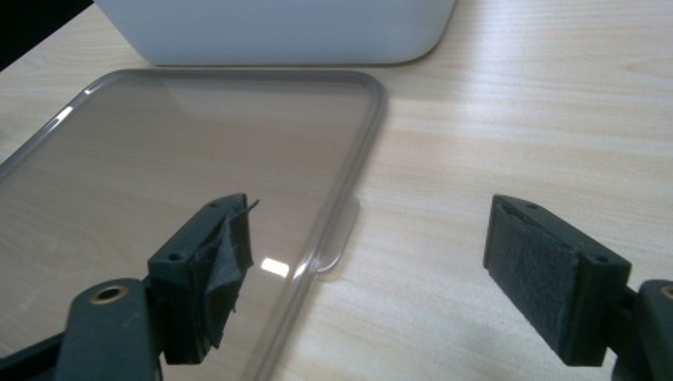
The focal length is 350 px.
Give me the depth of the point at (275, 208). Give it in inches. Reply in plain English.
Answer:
The depth is 7.8 inches.
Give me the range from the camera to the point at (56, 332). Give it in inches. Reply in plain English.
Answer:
7.3 inches or so.
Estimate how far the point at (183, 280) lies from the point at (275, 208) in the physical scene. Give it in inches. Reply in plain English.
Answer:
Roughly 5.2 inches in a straight line.
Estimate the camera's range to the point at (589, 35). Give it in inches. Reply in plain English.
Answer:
It's 8.4 inches away.
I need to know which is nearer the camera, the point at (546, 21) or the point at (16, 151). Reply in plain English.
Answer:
Should be the point at (546, 21).
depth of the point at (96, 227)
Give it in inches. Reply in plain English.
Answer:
I'd say 8.9 inches.
